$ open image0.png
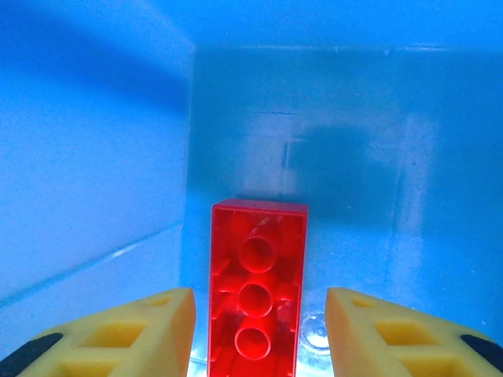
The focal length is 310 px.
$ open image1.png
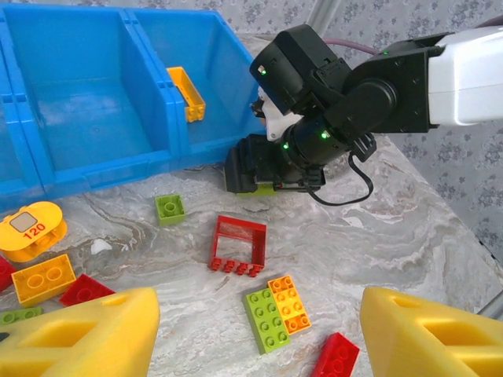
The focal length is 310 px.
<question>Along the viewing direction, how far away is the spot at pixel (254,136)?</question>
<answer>About 371 mm</answer>
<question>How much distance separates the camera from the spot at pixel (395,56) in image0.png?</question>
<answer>About 103 mm</answer>
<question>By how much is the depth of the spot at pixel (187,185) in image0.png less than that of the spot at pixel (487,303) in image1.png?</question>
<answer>350 mm</answer>
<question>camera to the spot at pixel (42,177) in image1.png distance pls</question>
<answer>About 313 mm</answer>
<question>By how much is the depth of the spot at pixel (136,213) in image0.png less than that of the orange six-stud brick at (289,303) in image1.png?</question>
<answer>266 mm</answer>
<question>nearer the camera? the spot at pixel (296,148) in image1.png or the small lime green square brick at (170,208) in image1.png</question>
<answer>The spot at pixel (296,148) in image1.png</answer>
